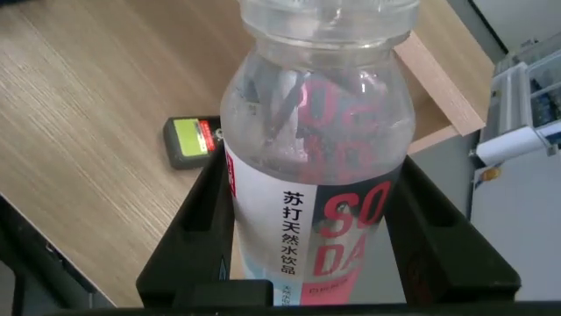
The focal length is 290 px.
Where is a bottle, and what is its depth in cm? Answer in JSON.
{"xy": [318, 115], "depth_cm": 7.2}
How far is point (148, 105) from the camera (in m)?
0.390
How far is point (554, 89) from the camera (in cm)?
217.8
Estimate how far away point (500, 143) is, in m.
2.096
